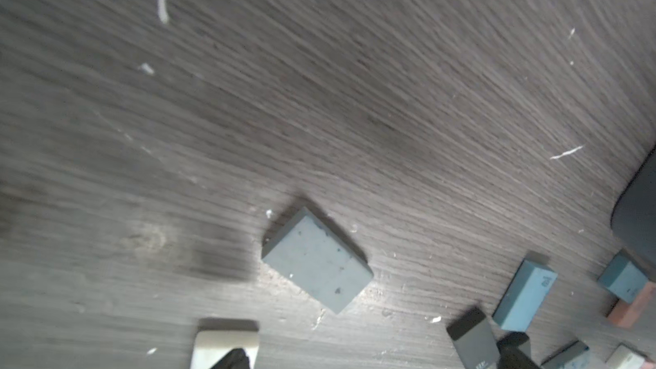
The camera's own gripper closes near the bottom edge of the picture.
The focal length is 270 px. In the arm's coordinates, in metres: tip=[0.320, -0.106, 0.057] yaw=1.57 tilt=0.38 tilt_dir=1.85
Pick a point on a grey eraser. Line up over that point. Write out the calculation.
Grey eraser: at (317, 259)
Going straight down, the gripper lands at: (342, 304)
Gap right in the picture ≈ -0.009 m
Gap up in the picture ≈ 0.024 m
Picture right, in the arm's axes = (cos(yaw), sin(yaw)) = (cos(1.57), sin(1.57)) = (0.001, 1.000)
Picture up, in the arm's axes = (-sin(yaw), cos(yaw)) = (-1.000, 0.001)
Move = gap right × picture right + gap up × picture up = -0.009 × (0.001, 1.000) + 0.024 × (-1.000, 0.001) = (-0.024, -0.009) m
New position = tip + move = (0.320, -0.106) + (-0.024, -0.009) = (0.296, -0.115) m
Length of the move = √((-0.024)² + (-0.009)²) = 0.026 m
Lined up to begin with (within 0.02 m)? 0.026 ≥ 0.02, so no
